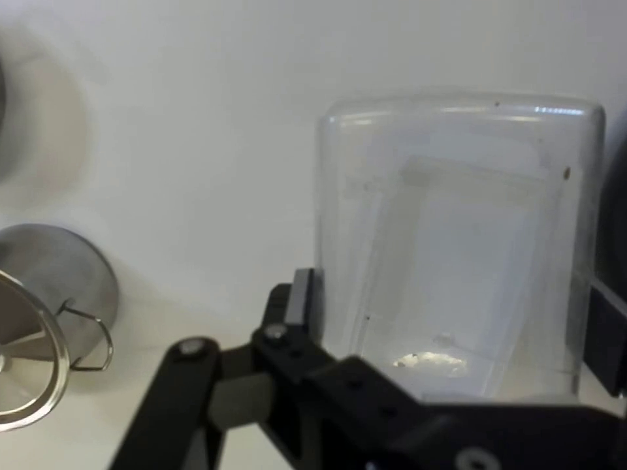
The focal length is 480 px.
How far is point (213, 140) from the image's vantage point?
0.891 ft

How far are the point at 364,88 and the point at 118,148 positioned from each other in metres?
0.14

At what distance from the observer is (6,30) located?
0.26 m

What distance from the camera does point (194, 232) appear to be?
0.29 meters

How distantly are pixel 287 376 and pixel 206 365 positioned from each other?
17 millimetres

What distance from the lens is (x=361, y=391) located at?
0.09 metres

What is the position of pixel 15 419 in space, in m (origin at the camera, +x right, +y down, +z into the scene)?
(-0.152, 0.095, 0.258)

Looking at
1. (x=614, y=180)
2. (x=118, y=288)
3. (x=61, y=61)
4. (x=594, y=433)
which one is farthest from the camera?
(x=118, y=288)

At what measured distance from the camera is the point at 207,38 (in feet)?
0.84

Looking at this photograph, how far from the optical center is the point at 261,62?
0.26 meters

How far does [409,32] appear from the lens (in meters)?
0.24

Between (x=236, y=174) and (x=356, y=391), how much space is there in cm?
20.4

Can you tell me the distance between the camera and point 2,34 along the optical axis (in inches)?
10.44

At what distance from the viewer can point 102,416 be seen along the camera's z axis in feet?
1.12

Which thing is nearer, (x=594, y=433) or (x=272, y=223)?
(x=594, y=433)

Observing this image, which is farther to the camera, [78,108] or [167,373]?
[78,108]

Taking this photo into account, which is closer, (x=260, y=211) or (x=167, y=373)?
(x=167, y=373)

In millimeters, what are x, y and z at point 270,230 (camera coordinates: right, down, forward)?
(-25, -2, 286)

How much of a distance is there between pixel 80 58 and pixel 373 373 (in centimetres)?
24.8

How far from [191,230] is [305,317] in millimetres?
178

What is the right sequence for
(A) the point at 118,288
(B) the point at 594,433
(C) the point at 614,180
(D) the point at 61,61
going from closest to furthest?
(B) the point at 594,433, (C) the point at 614,180, (D) the point at 61,61, (A) the point at 118,288

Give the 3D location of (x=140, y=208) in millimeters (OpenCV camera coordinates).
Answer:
(-100, -15, 288)

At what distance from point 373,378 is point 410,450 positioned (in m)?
0.02
